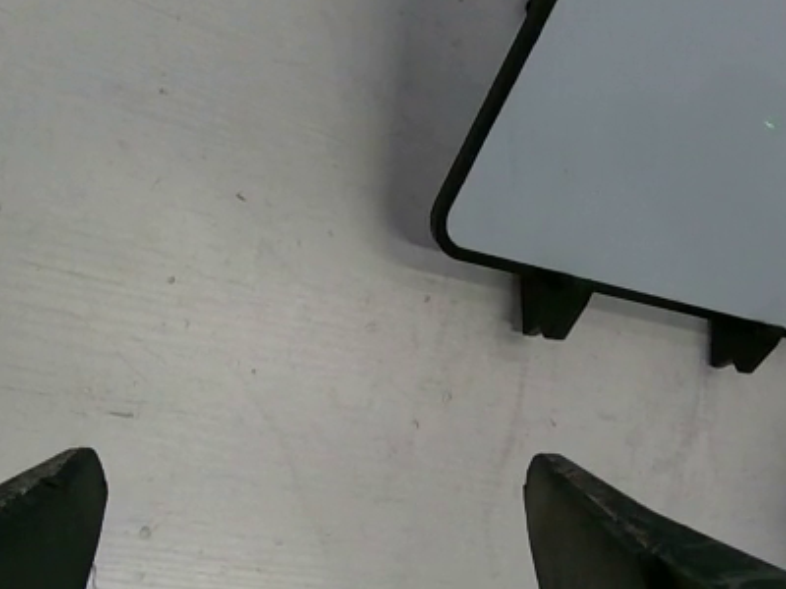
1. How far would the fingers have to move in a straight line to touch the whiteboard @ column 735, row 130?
About 277 millimetres straight-line.
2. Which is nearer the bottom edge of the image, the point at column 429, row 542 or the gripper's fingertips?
The point at column 429, row 542 is closer to the bottom edge than the gripper's fingertips.
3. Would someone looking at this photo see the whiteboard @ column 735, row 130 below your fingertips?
No.
